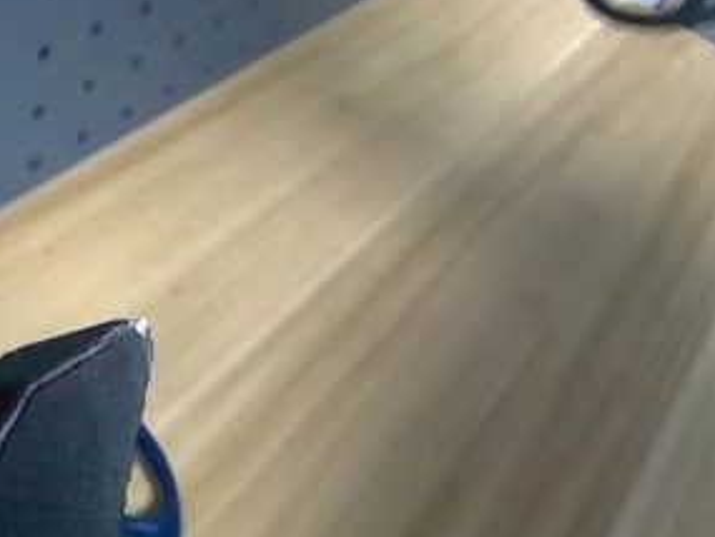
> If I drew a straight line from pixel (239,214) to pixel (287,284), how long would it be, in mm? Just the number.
39
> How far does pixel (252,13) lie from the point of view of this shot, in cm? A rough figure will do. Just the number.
43
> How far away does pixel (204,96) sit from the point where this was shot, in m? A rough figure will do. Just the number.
0.43
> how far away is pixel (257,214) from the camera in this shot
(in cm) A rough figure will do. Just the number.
39
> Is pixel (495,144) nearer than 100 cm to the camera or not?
yes
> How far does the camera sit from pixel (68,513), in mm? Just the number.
82
